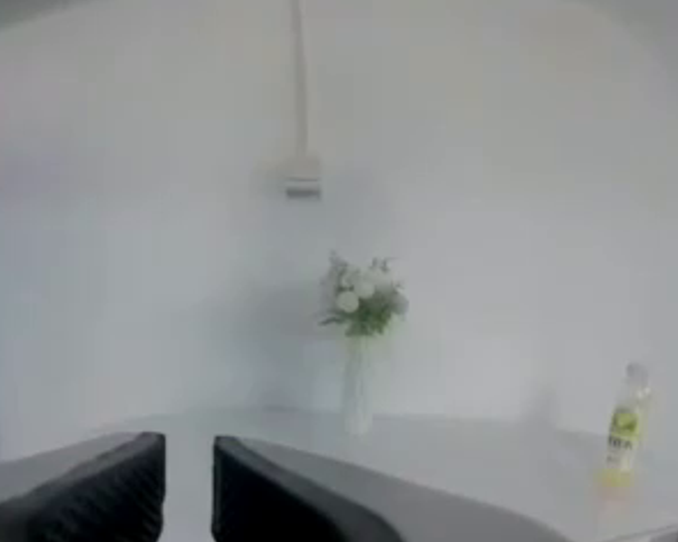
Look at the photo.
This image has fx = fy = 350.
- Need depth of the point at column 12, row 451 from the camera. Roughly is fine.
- ~69 centimetres
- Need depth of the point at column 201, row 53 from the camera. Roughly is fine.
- ~85 centimetres
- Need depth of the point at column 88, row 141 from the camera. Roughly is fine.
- ~78 centimetres
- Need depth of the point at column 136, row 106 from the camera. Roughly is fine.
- ~81 centimetres
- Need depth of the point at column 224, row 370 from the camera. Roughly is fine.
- ~81 centimetres
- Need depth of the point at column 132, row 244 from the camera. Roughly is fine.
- ~79 centimetres
